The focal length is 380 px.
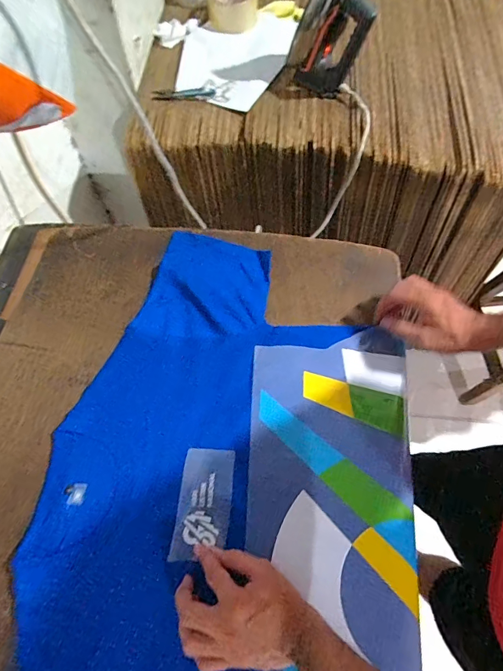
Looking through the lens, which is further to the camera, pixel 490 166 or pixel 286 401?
pixel 490 166

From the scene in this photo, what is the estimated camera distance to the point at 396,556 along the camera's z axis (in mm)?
447

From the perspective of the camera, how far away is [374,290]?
60.3cm

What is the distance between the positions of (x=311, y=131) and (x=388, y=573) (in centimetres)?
70.2

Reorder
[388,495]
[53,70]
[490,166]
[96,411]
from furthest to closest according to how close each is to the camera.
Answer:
[490,166], [96,411], [388,495], [53,70]

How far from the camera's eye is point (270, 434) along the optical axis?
51.1 cm

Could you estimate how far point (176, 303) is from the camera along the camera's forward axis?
58.3 centimetres

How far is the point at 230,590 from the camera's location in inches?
15.77

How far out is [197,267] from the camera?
0.61 m

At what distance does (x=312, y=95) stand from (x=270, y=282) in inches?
16.46

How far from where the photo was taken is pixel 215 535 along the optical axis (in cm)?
46.1

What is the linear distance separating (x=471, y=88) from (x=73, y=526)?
1.03 meters

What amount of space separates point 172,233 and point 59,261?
0.19 meters

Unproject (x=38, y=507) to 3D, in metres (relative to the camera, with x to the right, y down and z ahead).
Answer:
(-0.263, 0.212, 0.473)

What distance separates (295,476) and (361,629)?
172mm

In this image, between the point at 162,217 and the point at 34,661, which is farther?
the point at 162,217

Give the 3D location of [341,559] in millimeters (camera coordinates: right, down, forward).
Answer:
(107, 265, 454)

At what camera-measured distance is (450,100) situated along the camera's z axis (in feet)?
2.43

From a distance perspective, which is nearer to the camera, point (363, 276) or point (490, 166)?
point (363, 276)

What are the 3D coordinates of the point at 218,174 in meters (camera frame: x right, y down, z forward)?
(-0.064, -0.317, 0.755)

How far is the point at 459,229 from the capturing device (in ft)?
2.69

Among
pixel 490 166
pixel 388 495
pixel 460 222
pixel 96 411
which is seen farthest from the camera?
pixel 460 222

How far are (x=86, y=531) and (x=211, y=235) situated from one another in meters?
0.46
